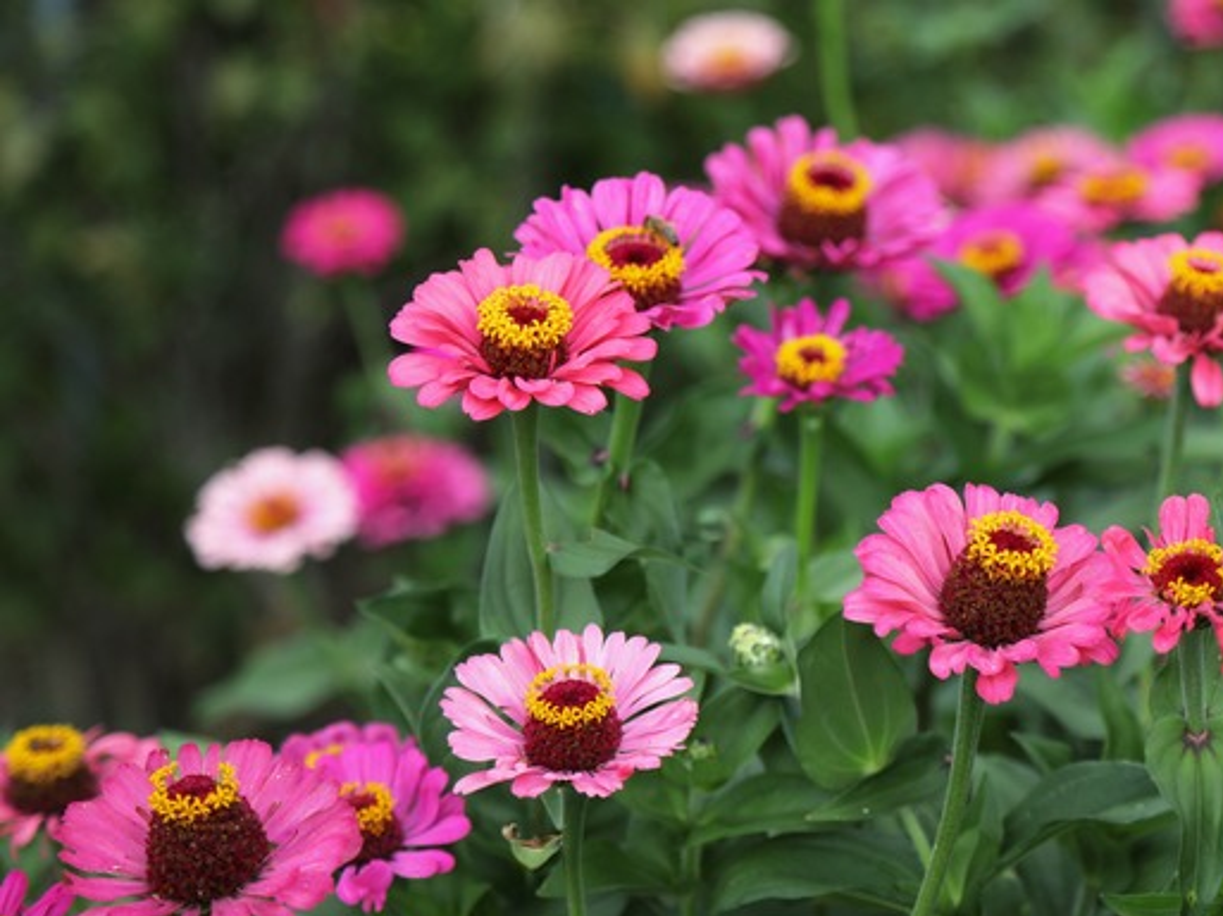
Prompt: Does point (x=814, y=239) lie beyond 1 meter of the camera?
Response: no

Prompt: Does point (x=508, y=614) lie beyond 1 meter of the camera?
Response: no

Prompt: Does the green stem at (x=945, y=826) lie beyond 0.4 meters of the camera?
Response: yes

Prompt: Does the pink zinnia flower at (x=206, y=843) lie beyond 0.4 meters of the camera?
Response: yes

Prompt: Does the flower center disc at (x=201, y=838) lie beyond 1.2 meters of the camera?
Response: no

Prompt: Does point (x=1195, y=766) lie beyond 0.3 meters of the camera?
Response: yes

